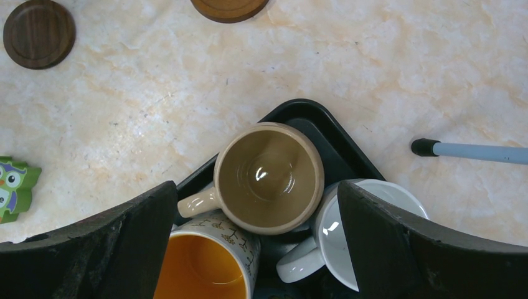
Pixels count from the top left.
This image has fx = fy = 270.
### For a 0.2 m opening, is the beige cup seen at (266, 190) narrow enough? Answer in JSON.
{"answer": true}

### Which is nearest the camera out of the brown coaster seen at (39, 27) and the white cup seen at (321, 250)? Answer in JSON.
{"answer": "white cup"}

